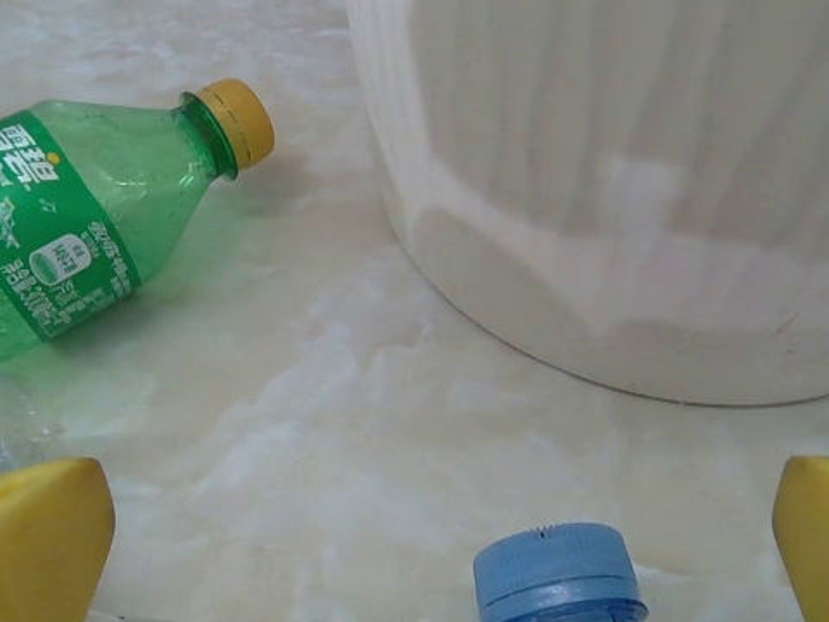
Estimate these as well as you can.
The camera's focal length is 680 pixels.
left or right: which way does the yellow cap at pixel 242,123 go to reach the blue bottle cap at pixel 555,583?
Right
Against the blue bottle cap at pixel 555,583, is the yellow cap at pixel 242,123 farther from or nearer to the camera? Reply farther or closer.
Farther
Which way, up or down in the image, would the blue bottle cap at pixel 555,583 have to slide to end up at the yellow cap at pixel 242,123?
Up
